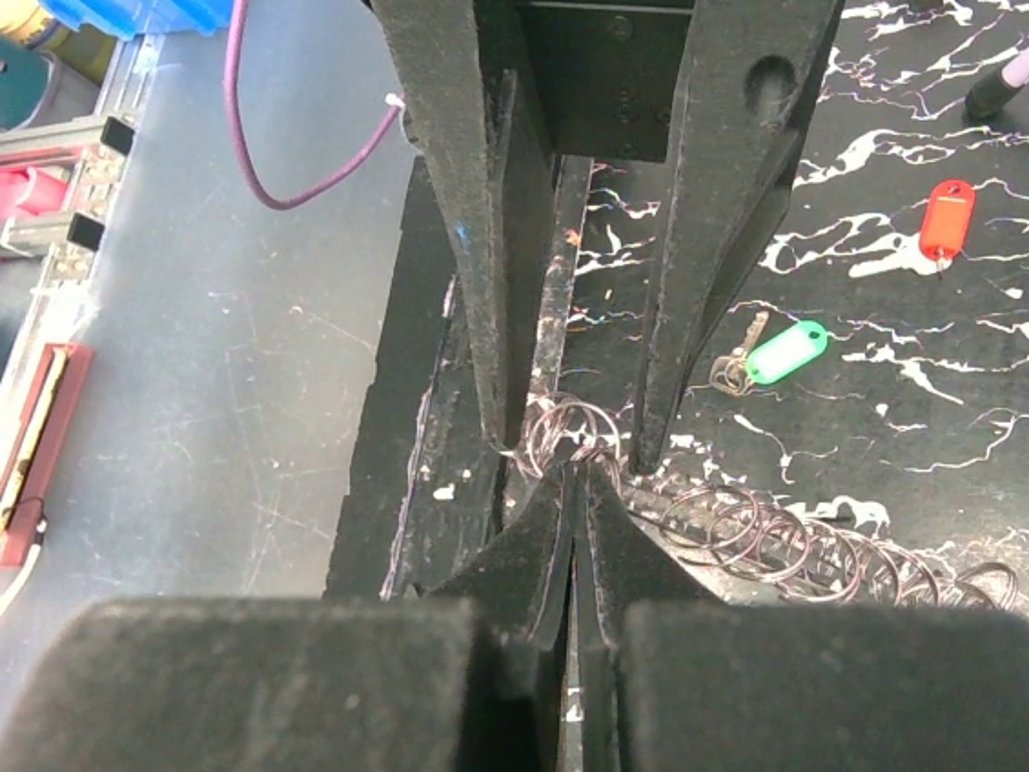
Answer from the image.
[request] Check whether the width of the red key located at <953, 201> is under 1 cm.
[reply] no
